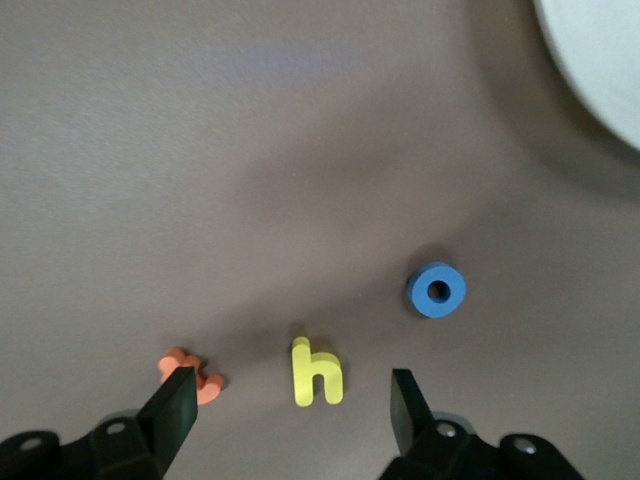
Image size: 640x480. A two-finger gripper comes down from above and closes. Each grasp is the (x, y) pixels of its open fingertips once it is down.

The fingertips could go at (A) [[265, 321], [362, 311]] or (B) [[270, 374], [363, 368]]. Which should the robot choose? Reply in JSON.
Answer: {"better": "B", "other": "misses"}

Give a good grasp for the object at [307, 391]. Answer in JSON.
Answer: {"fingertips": [[271, 371], [362, 367]]}

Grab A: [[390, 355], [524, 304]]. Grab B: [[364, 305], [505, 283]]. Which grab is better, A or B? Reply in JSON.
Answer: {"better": "B", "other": "misses"}

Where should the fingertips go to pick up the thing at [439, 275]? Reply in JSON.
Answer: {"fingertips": [[395, 320], [474, 254]]}

